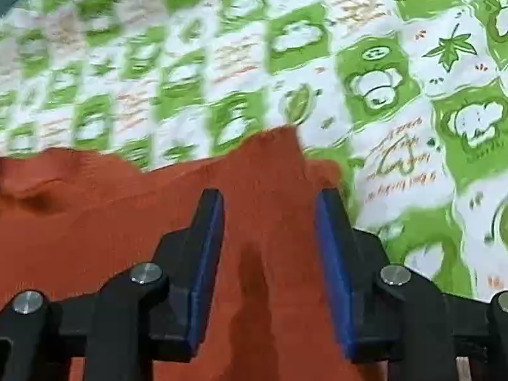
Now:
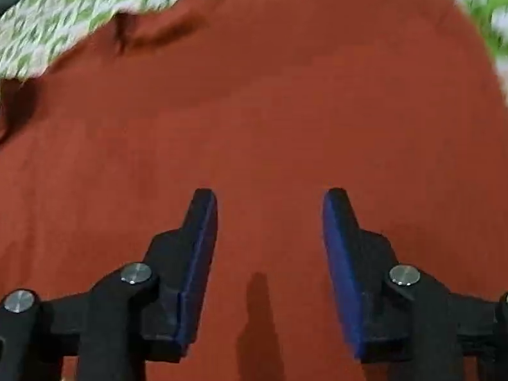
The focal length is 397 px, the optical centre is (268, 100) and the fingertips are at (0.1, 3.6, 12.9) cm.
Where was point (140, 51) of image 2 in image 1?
[13, 208]
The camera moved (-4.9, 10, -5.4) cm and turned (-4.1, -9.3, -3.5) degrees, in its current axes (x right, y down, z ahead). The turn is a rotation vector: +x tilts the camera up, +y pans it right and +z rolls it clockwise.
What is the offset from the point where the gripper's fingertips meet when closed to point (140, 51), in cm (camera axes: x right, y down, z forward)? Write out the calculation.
Same point in image 1: (13, 208)
Lens distortion: too large to triangulate
Depth ≈ 33.5 cm
Right of the camera ≈ -11.2 cm
Down from the camera ≈ -4.3 cm
Offset = (right, down, depth) - fingertips = (-11.2, -4.3, 33.5) - (0.1, 3.6, 12.9) = (-11.3, -7.9, 20.6) cm
Between the fingers? no
